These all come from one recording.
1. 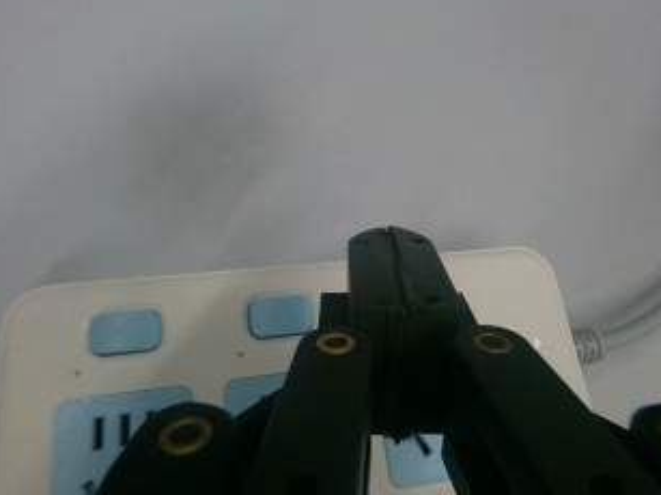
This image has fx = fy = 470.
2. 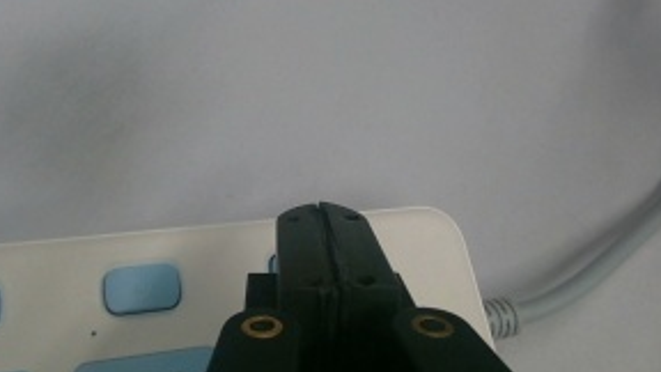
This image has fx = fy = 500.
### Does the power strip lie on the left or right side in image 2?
Left.

